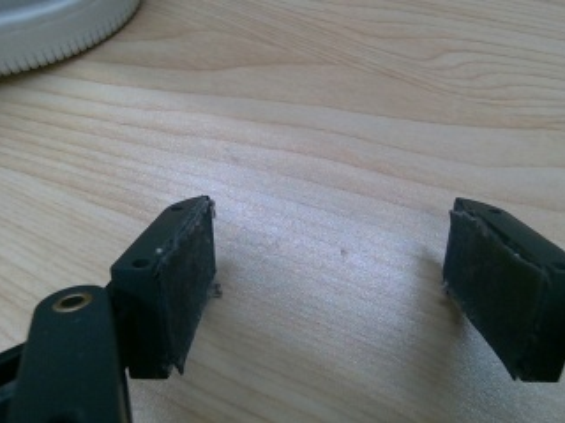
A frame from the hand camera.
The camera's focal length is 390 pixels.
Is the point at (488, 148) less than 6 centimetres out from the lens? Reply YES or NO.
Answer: NO
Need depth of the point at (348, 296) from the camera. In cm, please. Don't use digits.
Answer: ten centimetres
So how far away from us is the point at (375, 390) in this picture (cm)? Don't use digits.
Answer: nine centimetres
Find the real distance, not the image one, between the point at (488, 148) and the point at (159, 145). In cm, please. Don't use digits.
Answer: eleven centimetres
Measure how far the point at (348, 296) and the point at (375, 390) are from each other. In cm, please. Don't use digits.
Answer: two centimetres
